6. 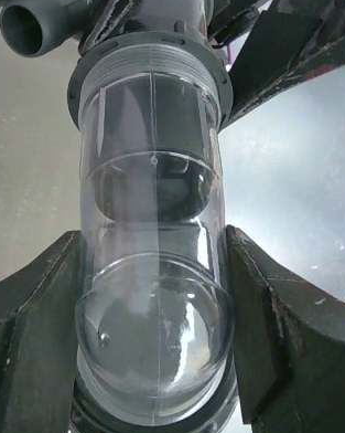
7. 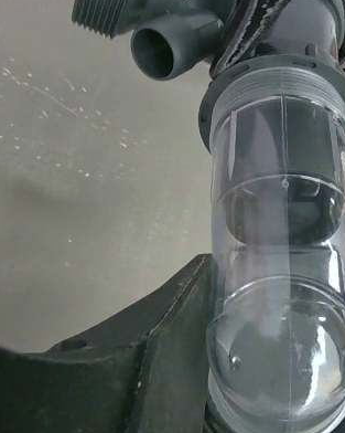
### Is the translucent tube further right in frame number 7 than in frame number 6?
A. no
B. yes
B

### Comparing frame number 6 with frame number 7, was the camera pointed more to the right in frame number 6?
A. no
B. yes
B

